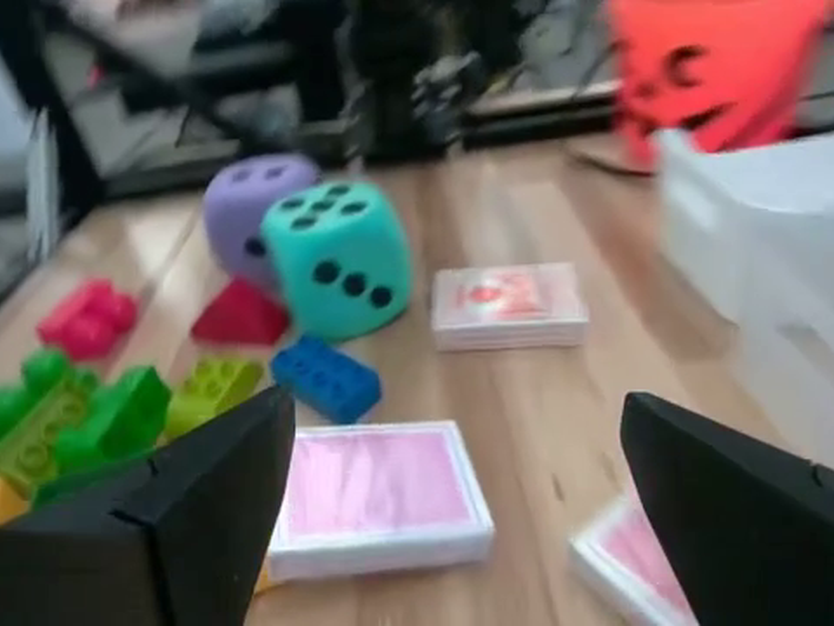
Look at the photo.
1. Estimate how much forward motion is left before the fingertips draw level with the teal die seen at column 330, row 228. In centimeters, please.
23.8 cm
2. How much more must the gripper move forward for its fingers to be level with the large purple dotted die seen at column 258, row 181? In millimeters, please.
334 mm
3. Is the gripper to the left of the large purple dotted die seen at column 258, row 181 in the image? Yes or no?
no
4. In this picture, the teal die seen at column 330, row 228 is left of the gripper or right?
left
